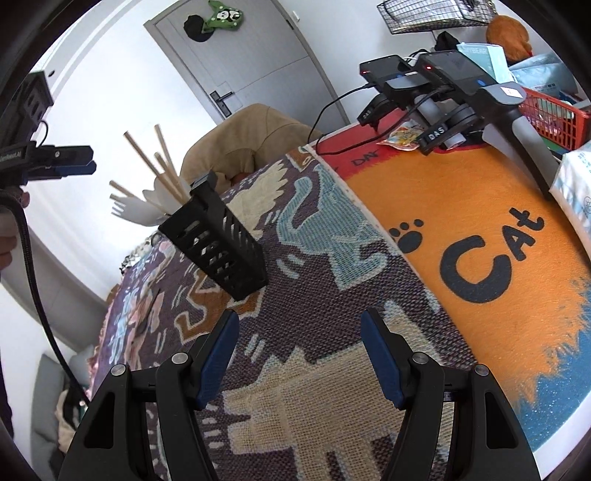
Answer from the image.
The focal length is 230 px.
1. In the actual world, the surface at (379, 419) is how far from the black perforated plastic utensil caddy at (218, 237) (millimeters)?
192 mm
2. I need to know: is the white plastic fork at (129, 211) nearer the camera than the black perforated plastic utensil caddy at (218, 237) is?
yes
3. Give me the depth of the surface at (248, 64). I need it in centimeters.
114.3 cm
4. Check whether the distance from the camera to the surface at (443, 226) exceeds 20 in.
no
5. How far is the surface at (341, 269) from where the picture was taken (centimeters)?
20.4 cm
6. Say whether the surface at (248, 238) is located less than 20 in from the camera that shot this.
yes
